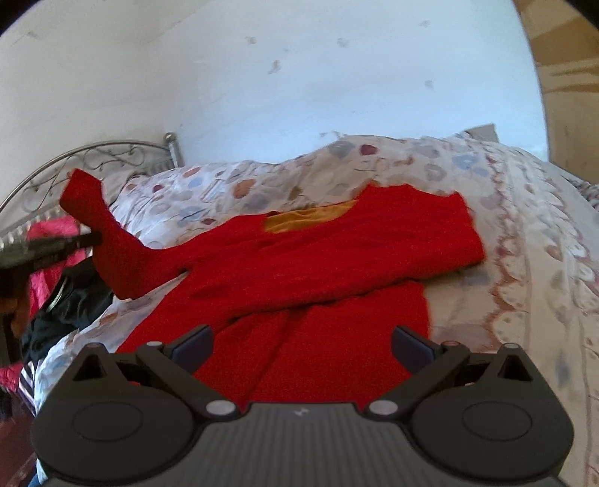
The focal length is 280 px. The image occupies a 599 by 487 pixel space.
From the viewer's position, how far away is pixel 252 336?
23.2 cm

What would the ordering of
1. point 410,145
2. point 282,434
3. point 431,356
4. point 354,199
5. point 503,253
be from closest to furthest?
point 282,434
point 431,356
point 503,253
point 354,199
point 410,145

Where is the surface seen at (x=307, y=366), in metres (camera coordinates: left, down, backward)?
(-0.004, 0.074, -0.185)

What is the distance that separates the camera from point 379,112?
1191 mm

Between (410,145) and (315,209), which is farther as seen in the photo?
(410,145)

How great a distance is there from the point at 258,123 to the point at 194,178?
886 millimetres

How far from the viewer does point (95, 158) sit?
3.934 feet

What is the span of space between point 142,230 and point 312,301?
0.538 m

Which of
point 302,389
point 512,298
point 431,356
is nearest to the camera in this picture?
point 431,356

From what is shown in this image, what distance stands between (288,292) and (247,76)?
1.564m

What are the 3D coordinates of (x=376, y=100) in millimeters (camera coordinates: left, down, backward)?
(-364, -782, -1164)

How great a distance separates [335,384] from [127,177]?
1112 millimetres

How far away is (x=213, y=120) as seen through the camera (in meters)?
1.555

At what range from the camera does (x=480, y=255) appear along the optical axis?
249 mm

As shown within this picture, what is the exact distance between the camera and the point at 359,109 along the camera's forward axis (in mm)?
1220

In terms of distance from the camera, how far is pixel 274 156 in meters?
1.534

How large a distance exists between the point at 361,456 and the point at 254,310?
0.736 ft

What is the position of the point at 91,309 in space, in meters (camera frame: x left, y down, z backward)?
(0.456, 0.108, -0.465)

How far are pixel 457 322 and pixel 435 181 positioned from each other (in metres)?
0.341

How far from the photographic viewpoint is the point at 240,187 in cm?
62.3

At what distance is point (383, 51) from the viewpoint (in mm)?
1018

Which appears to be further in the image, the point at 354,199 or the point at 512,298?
the point at 354,199
